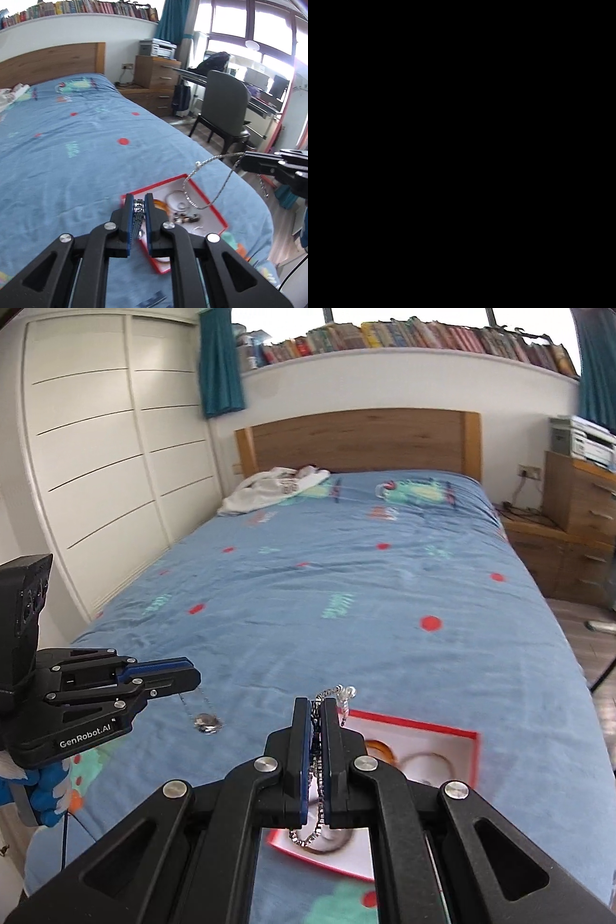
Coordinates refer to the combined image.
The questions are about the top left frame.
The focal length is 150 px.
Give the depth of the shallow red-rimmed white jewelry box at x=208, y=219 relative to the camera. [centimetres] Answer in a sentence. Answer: Along the camera's viewing axis, the shallow red-rimmed white jewelry box at x=208, y=219 is 35 cm out.
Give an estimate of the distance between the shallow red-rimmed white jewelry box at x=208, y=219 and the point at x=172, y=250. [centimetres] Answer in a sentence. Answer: The straight-line distance between the shallow red-rimmed white jewelry box at x=208, y=219 and the point at x=172, y=250 is 35 cm.
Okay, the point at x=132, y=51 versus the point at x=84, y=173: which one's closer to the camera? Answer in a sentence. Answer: In the depth comparison of the point at x=132, y=51 and the point at x=84, y=173, the closer one is the point at x=84, y=173.
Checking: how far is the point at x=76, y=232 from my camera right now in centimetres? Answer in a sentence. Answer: The point at x=76, y=232 sits 26 cm from the camera.
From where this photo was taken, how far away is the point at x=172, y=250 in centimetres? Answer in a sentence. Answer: The estimated depth of the point at x=172, y=250 from the camera is 6 cm.
